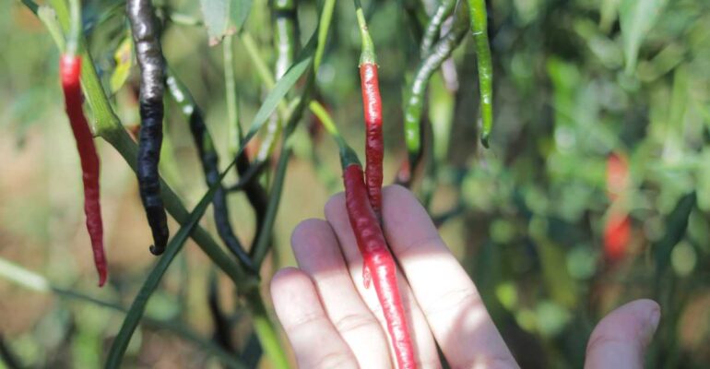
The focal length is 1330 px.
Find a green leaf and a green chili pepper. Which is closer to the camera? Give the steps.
Green leaf: pixel (281, 89), depth ≈ 52.4 cm
Green chili pepper: pixel (208, 166), depth ≈ 59.9 cm
Depths: 52.4 < 59.9
Answer: green leaf
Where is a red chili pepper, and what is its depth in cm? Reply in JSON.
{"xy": [85, 157], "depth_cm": 49.8}
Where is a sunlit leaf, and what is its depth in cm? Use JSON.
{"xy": [122, 65], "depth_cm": 58.5}
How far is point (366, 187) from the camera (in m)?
0.583
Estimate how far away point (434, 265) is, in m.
0.632
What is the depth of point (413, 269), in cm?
63.7
